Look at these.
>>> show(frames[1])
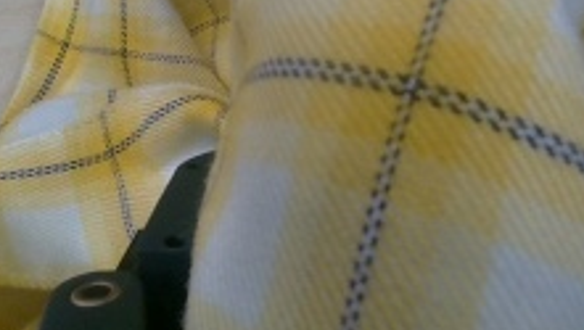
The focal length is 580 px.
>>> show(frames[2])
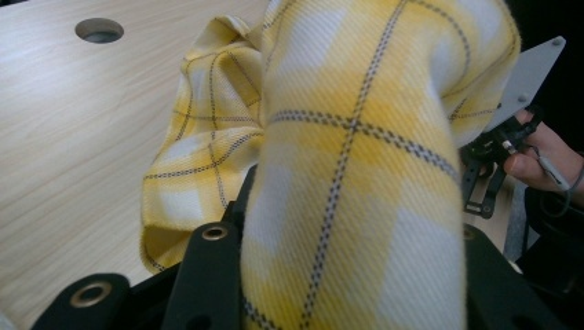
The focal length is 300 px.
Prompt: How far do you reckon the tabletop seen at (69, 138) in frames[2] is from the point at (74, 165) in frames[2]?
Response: Approximately 31 mm.

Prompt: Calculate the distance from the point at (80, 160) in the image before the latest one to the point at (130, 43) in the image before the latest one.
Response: About 34 mm apart.

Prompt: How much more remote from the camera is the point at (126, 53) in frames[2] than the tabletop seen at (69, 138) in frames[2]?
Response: 75 mm behind.

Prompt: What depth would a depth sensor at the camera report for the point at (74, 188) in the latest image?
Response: Approximately 240 mm.

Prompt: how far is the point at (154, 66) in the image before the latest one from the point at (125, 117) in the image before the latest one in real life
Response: The distance is about 16 mm.

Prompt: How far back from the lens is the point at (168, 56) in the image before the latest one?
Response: Depth: 126 mm.

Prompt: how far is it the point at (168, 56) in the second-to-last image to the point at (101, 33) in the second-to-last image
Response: Around 21 mm, point to point.

